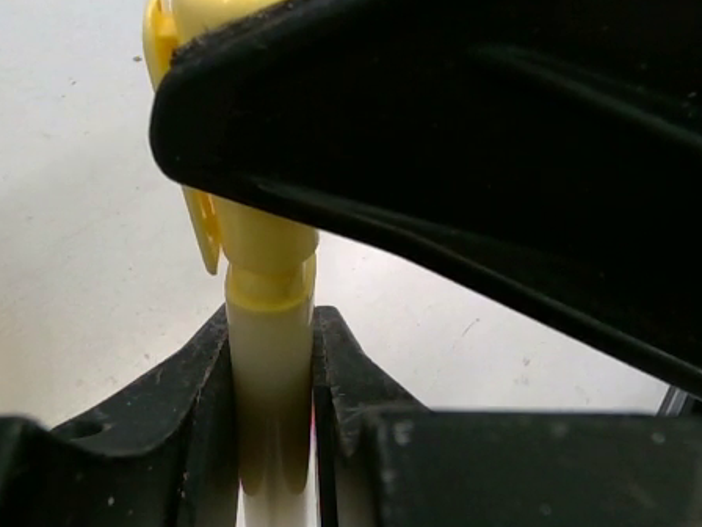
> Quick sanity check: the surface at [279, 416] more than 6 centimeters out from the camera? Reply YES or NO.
YES
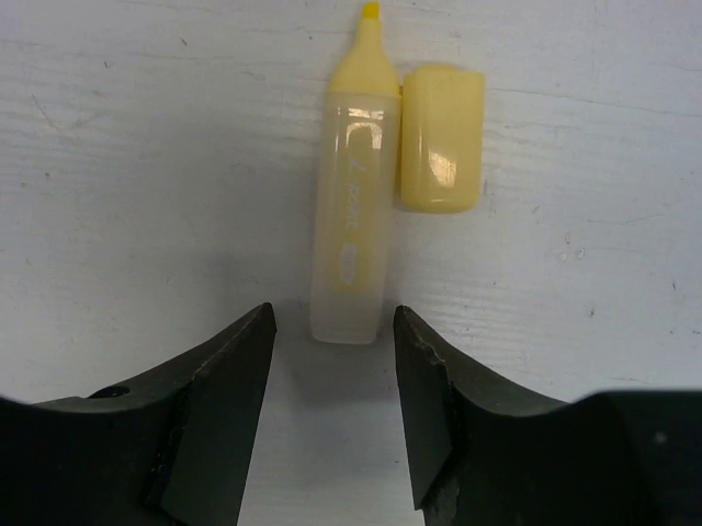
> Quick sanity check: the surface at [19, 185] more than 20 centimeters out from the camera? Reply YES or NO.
NO
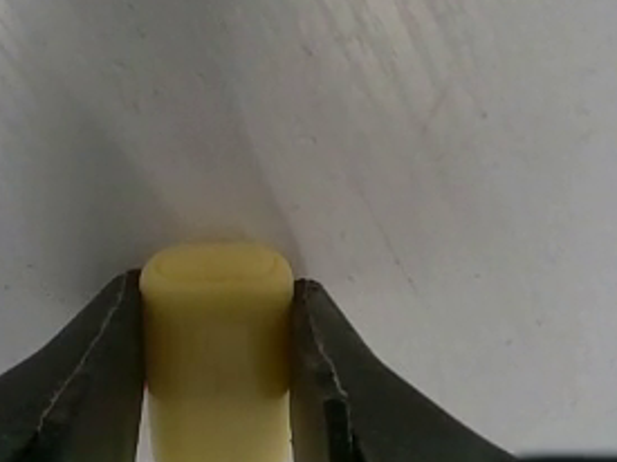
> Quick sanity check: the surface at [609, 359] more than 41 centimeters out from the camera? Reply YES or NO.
NO
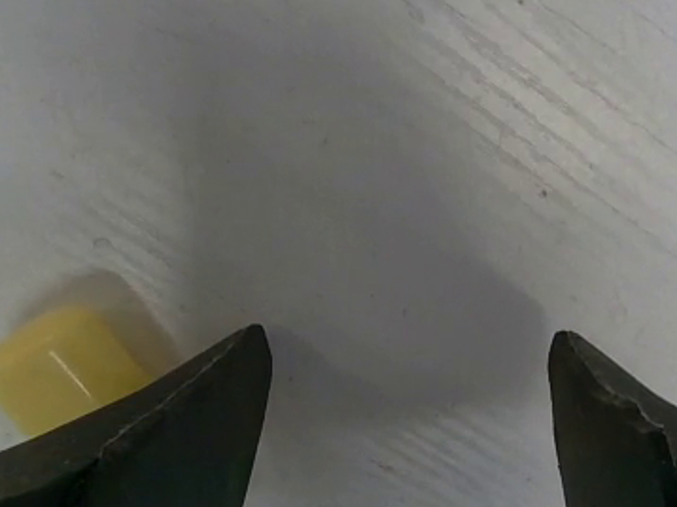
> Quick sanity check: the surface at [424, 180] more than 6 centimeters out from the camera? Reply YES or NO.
YES
